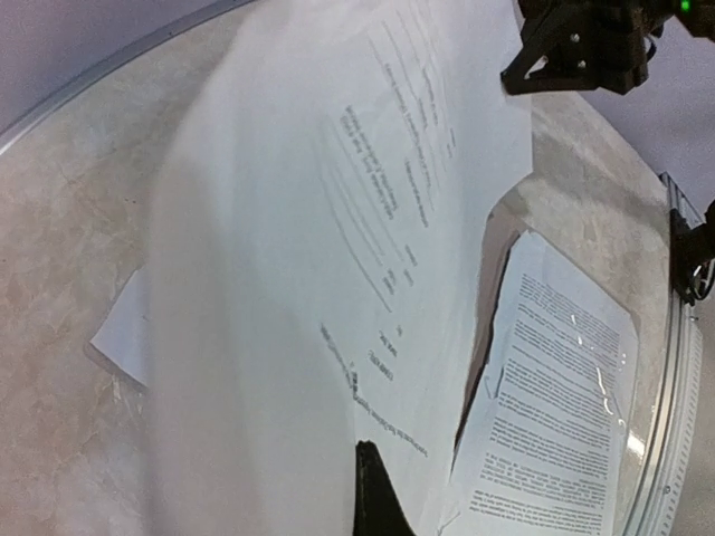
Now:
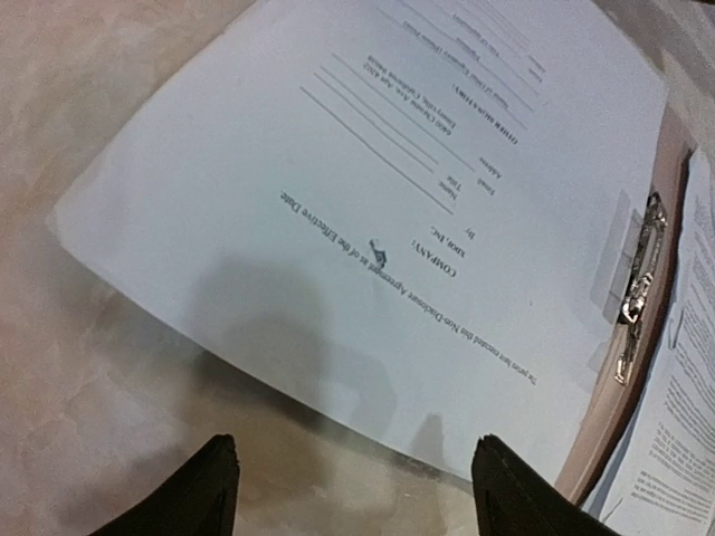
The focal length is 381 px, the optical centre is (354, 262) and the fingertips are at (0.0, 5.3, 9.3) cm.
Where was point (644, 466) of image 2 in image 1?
[477, 486]
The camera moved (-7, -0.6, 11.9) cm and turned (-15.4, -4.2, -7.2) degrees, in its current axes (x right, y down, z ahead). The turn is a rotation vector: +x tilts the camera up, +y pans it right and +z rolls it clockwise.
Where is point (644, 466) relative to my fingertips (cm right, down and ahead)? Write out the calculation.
In image 1: (477, 486)
Lens distortion: too large to triangulate
Depth by eye ≈ 14.9 cm
Right of the camera ≈ 16.2 cm
Down from the camera ≈ 11.5 cm
From the fingertips = (right, down, depth) - fingertips = (16.2, 11.5, 14.9) - (0.0, 5.3, 9.3) = (16.2, 6.2, 5.6) cm
Between the fingers? no
